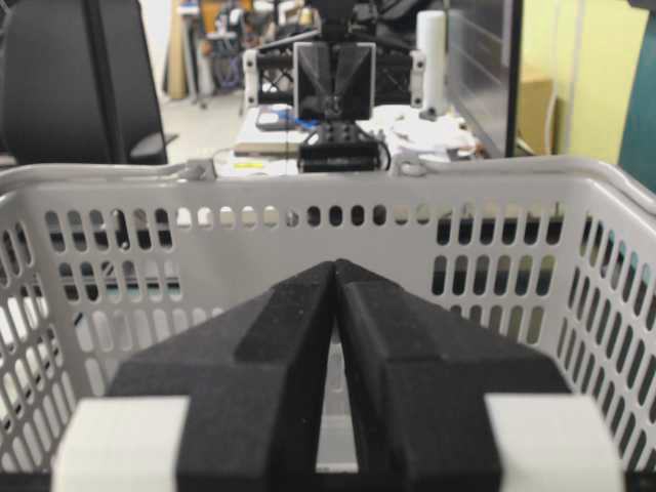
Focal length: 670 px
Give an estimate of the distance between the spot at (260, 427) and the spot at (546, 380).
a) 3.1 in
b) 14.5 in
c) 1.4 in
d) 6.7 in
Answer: c)
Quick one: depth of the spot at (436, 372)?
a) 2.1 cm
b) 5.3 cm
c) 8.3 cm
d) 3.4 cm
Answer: c)
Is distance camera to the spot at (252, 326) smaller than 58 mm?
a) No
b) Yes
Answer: a)
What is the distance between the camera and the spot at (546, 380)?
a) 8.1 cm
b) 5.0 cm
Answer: a)
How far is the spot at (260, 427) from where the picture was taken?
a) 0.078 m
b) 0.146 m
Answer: a)
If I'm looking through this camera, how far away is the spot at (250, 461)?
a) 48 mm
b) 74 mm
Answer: b)
